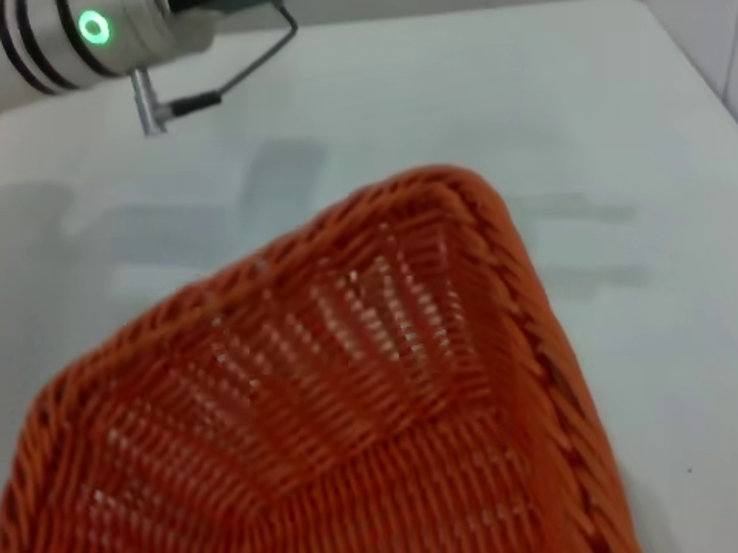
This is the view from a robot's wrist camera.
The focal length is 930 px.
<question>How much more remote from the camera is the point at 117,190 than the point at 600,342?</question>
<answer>It's 173 mm farther away.</answer>
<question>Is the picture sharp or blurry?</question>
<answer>The picture is somewhat blurry, with soft edges throughout.</answer>
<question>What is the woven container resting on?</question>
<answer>It is resting on a plain white surface.</answer>
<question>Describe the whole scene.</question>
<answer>A reddish-orange woven basket, seen from above and cut off by the bottom edge, sits on a white surface and looks empty. At the top left is part of a silvery robot arm with dark bands, a glowing green ring and a cable. Faint grey shadows fall across the surface.</answer>
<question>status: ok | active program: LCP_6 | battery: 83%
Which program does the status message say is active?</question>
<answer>The active program is LCP_6.</answer>
